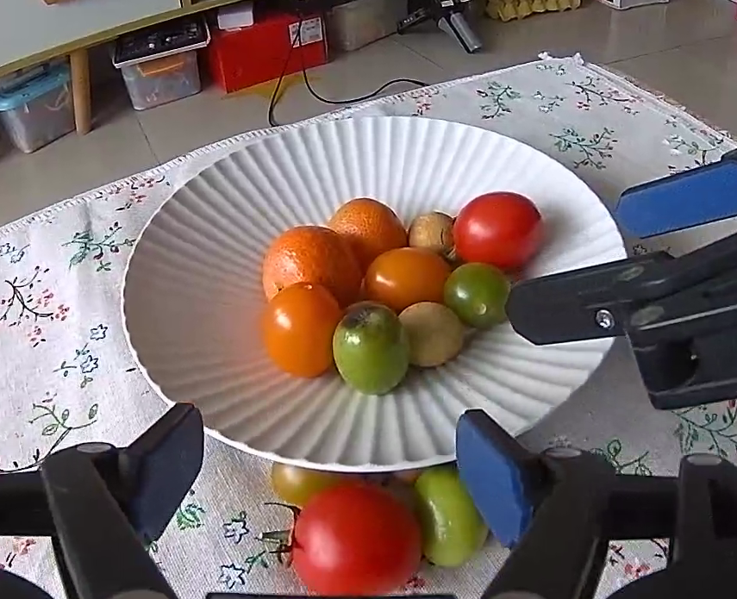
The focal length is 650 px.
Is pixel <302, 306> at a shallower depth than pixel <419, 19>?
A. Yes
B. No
A. Yes
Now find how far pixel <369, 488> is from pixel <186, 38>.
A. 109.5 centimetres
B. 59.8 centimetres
A. 109.5 centimetres
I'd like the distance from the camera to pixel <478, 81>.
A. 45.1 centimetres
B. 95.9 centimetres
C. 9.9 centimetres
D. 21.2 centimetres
A. 45.1 centimetres
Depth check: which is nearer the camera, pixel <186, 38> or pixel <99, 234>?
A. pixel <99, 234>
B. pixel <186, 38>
A. pixel <99, 234>
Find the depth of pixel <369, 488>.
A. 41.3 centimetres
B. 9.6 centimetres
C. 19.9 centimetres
C. 19.9 centimetres
